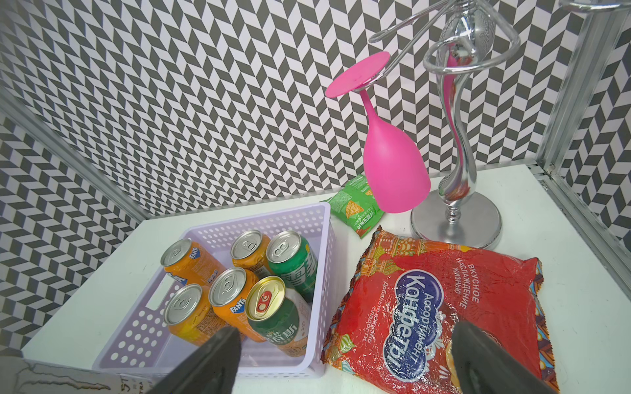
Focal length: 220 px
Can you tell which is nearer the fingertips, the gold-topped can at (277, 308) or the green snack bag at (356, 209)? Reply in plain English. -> Of the gold-topped can at (277, 308) and the green snack bag at (356, 209), the one closer to the gripper's fingertips is the gold-topped can.
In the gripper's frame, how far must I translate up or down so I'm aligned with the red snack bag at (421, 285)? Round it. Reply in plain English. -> For the arm to point straight at the red snack bag at (421, 285), its up/down shift in the gripper's frame is 5 in down.
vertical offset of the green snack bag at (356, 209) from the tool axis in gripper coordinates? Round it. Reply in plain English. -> For the arm to point straight at the green snack bag at (356, 209), its up/down shift in the tool frame is 5 in down.
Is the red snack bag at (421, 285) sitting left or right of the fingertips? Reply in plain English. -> Compared with the jaws, the red snack bag at (421, 285) is off to the right.
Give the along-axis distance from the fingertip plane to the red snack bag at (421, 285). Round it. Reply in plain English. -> Counting only the direction the gripper points, the red snack bag at (421, 285) is ahead of the jaw tips by 6 in.
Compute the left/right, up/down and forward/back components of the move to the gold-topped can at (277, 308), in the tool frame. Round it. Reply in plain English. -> The hand-frame displacement from the fingertips to the gold-topped can at (277, 308) is 3 in left, 5 in down and 5 in forward.
